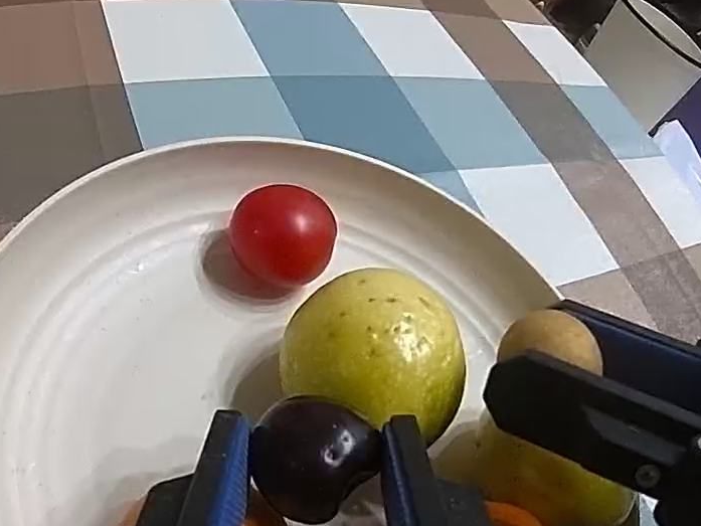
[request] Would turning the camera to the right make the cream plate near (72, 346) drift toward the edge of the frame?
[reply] Yes
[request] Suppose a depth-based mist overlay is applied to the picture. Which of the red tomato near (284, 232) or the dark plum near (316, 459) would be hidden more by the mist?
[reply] The red tomato
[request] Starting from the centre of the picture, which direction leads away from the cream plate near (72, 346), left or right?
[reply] Right
